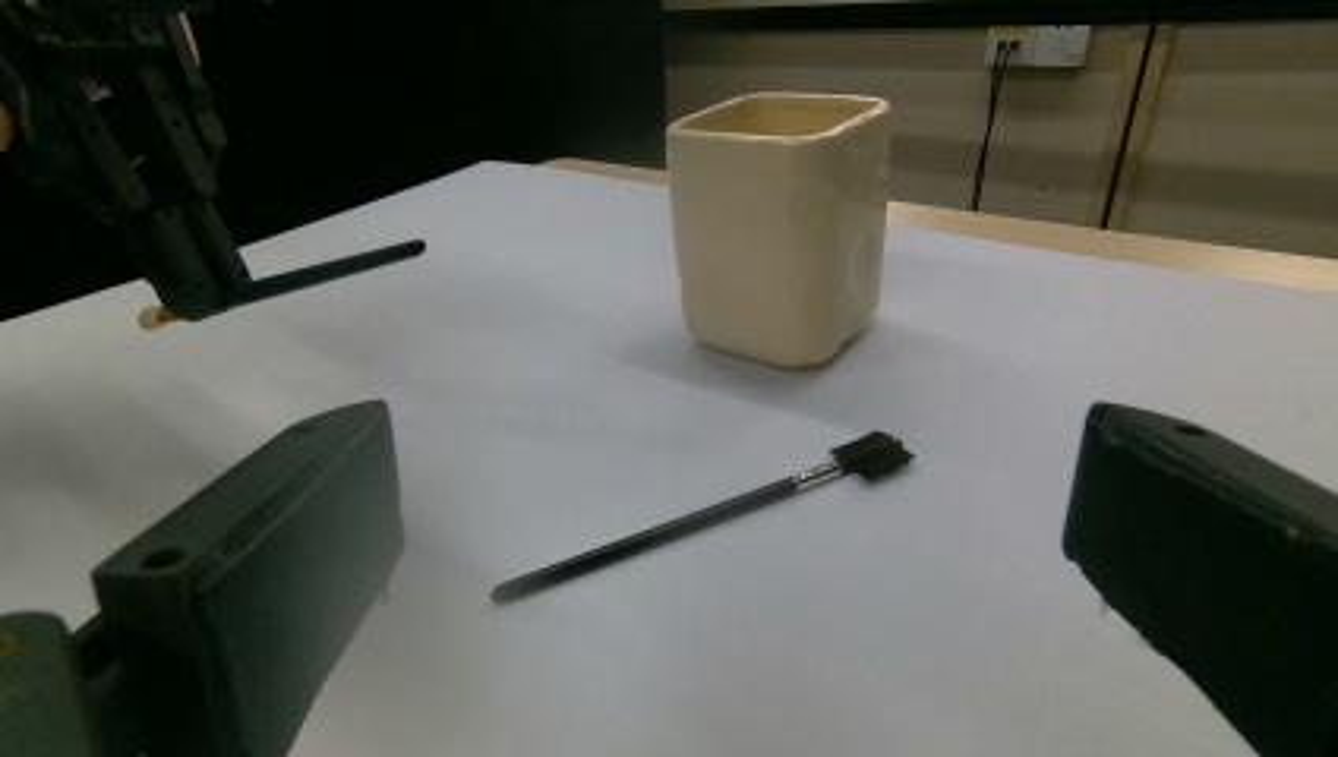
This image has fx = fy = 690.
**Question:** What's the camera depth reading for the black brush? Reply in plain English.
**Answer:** Measured from the camera, the black brush is 26.6 cm away.

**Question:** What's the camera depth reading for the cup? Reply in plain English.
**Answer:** Measured from the camera, the cup is 26.9 cm away.

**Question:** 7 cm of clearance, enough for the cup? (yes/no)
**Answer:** no

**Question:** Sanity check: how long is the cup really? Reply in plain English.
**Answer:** Tip to tip, the cup measures about 13.7 cm.

